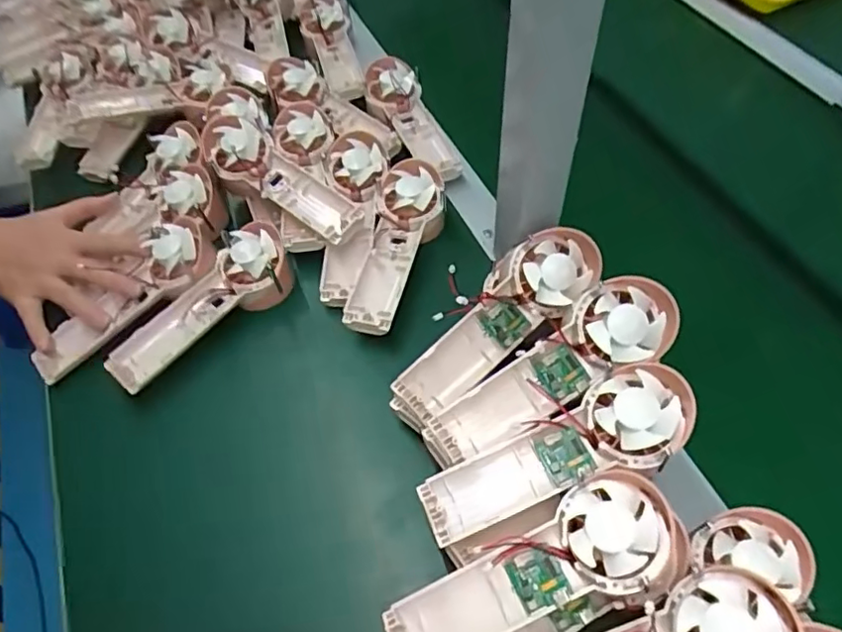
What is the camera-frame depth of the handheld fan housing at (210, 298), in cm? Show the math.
Edges: (126, 391), (281, 238)
Real span across the line of sight ≈ 18.6 cm
Span in pixels = √((281 − 126)² + (391 − 238)²) = 218 px
Focal length ≈ 580 px
Depth = focal length × real span / span in pixels = 580 × 18.6 / 218 = 49.5 cm
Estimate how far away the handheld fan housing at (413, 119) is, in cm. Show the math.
Edges: (381, 57), (446, 182)
Real span across the line of sight ≈ 15.1 cm
Span in pixels = √((446 − 381)² + (182 − 57)²) = 141 px
Depth = focal length × real span / span in pixels = 580 × 15.1 / 141 = 62.1 cm
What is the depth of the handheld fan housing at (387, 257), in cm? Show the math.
Edges: (425, 161), (373, 335)
Real span across the line of sight ≈ 16.4 cm
Span in pixels = √((425 − 373)² + (335 − 161)²) = 182 px
Depth = focal length × real span / span in pixels = 580 × 16.4 / 182 = 52.3 cm
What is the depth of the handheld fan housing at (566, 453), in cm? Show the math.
Edges: (421, 501), (695, 398)
Real span across the line of sight ≈ 18.5 cm
Span in pixels = √((695 − 421)² + (501 − 398)²) = 293 px
Depth = focal length × real span / span in pixels = 580 × 18.5 / 293 = 36.6 cm
